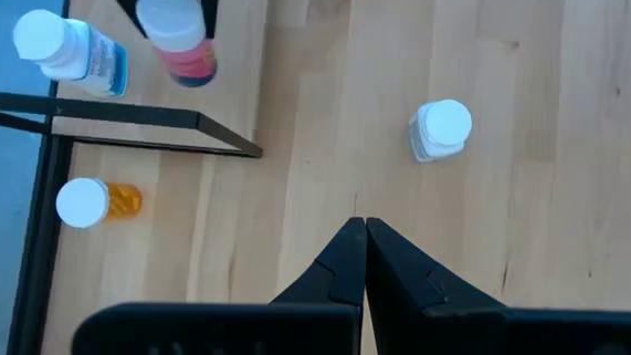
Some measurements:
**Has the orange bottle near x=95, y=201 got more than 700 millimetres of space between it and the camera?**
no

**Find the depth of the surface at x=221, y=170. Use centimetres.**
Roughly 39.0 centimetres.

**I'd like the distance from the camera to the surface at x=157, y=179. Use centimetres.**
It's roughly 39.3 centimetres from the lens.

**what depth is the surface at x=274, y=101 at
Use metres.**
About 0.391 metres from the camera.

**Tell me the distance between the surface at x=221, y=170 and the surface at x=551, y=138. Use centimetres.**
Close to 35.9 centimetres.

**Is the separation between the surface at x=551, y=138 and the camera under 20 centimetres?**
no

